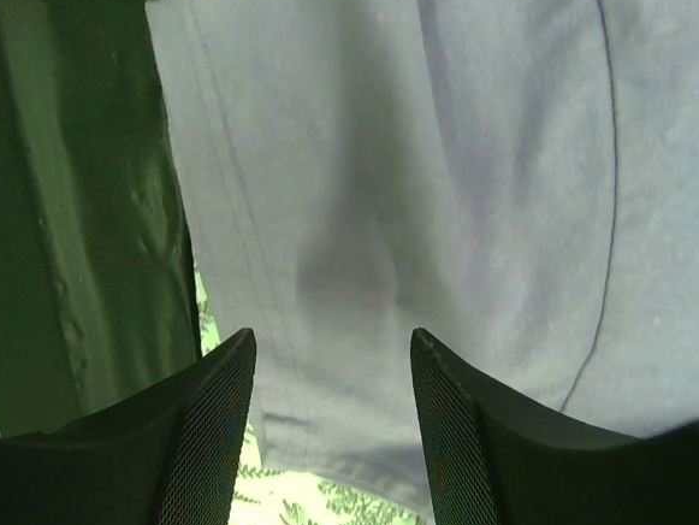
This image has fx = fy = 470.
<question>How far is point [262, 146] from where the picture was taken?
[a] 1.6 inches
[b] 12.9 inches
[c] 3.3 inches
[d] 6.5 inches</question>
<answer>d</answer>
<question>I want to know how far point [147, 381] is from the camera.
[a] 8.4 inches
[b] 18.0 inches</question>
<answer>a</answer>
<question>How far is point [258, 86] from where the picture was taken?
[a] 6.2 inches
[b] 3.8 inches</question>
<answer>a</answer>
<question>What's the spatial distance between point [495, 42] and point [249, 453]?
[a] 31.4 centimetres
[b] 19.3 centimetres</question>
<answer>b</answer>
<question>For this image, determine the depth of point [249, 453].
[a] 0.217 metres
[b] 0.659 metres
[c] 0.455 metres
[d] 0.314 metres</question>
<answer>a</answer>
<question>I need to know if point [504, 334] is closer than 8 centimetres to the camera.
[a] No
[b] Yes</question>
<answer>a</answer>
